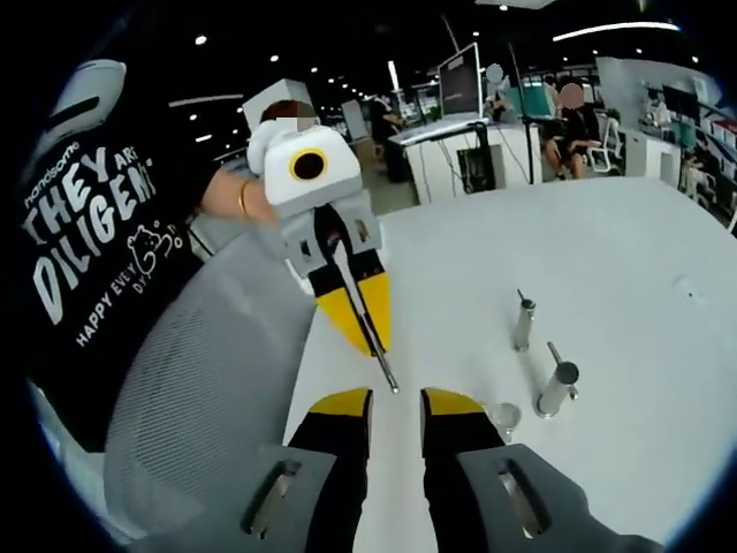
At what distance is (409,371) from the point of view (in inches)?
9.63

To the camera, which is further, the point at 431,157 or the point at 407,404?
the point at 431,157

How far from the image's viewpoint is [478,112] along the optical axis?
1.679 ft

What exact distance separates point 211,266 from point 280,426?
0.239m

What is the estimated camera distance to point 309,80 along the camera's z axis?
3.203m

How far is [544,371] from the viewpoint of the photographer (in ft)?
0.622

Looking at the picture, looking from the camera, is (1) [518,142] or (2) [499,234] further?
(1) [518,142]

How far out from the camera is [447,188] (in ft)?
6.274

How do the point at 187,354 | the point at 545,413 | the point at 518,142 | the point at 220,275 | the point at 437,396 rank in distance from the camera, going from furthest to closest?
the point at 518,142 → the point at 220,275 → the point at 187,354 → the point at 545,413 → the point at 437,396

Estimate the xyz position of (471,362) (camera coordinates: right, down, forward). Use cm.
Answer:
(9.0, 8.3, 22.9)

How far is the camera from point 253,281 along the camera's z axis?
33.1 centimetres

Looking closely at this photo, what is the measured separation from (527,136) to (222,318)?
2005mm

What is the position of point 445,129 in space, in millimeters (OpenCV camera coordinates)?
(164, -404, 545)

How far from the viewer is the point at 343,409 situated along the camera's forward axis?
0.088 meters

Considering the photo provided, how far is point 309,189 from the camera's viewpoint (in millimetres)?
170

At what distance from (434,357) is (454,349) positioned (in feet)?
0.075

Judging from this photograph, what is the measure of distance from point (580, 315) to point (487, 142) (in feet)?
2.463

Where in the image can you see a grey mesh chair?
[209, 381]

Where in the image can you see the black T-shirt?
[93, 230]
